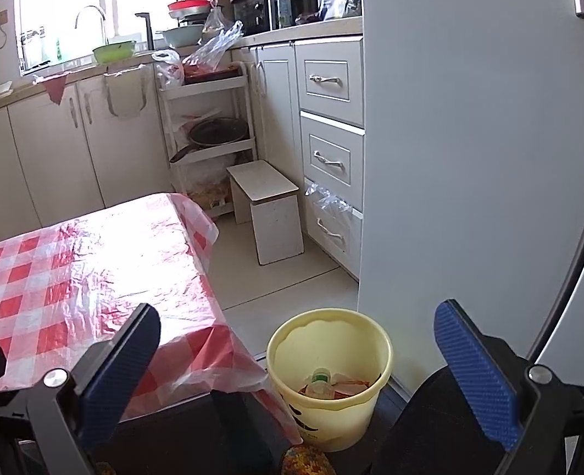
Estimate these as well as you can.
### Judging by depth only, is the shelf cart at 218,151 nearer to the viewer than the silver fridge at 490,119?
No.

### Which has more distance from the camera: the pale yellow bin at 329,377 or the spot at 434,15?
pale yellow bin at 329,377

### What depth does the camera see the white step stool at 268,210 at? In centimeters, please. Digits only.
109.7

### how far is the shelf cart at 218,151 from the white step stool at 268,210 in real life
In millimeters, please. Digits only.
409

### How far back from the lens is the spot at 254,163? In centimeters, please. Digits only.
135.7

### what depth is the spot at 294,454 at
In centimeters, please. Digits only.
55.0

